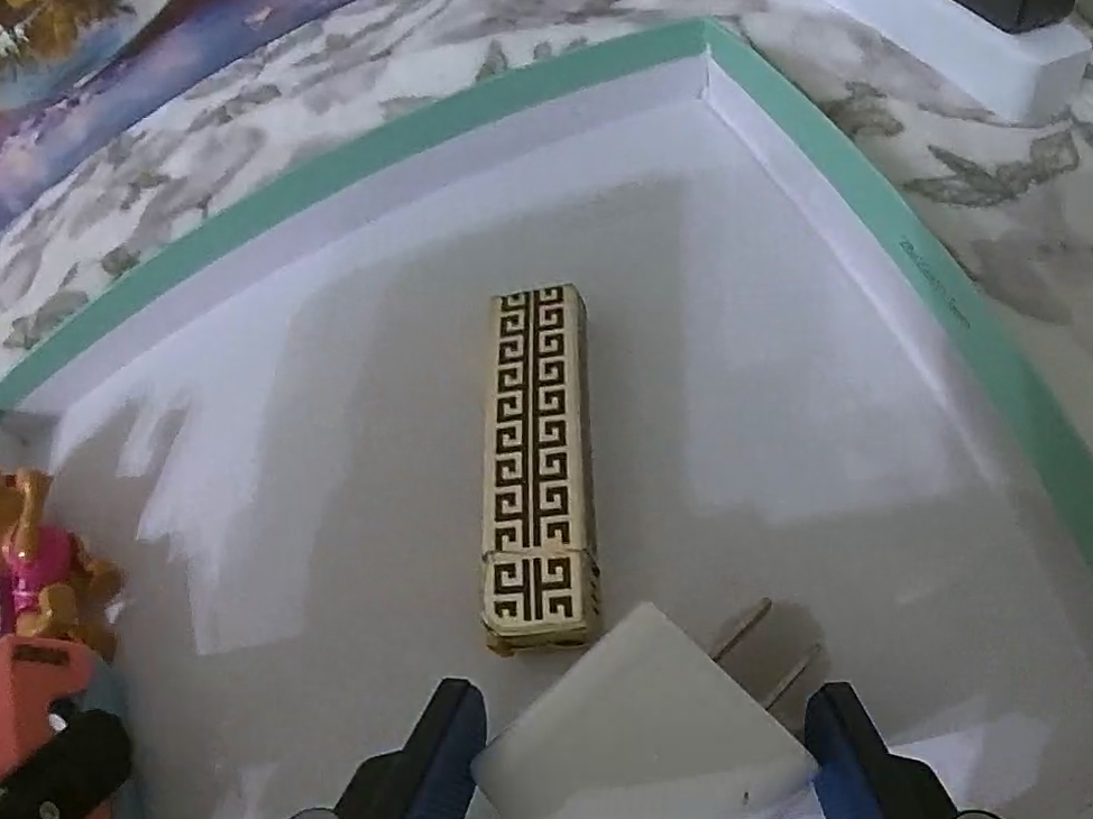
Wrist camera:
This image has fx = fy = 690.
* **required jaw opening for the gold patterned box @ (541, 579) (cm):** 2
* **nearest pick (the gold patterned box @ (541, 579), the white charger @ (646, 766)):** white charger
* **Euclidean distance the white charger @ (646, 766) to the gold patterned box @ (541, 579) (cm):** 4
